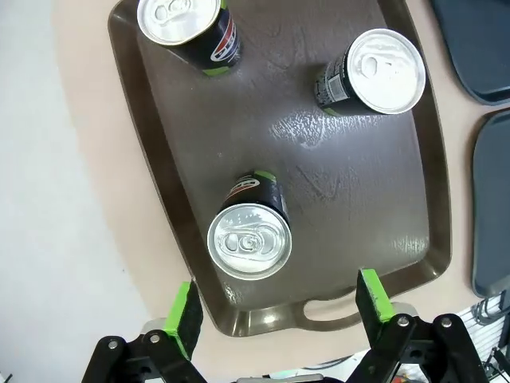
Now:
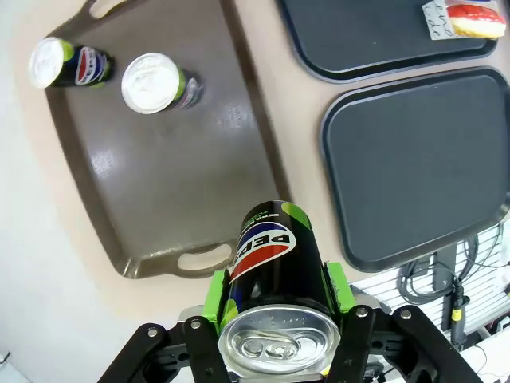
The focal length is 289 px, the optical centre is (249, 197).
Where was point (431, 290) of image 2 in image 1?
[498, 310]
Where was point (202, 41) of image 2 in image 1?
hidden
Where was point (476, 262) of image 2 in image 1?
out of view
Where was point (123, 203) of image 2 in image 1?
hidden
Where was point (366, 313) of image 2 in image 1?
on the gripper
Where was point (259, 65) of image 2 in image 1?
hidden
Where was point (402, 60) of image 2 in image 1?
out of view
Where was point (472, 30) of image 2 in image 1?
out of view
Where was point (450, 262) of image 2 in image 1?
out of view
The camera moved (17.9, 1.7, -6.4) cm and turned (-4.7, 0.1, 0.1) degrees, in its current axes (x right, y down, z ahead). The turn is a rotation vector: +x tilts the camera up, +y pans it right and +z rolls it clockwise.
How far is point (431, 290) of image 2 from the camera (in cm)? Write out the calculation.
In image 1: (498, 310)
Lens distortion: too large to triangulate
Estimated depth: about 55.6 cm
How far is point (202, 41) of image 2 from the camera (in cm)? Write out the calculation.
In image 1: hidden, so can't triangulate
Estimated depth: about 30.8 cm
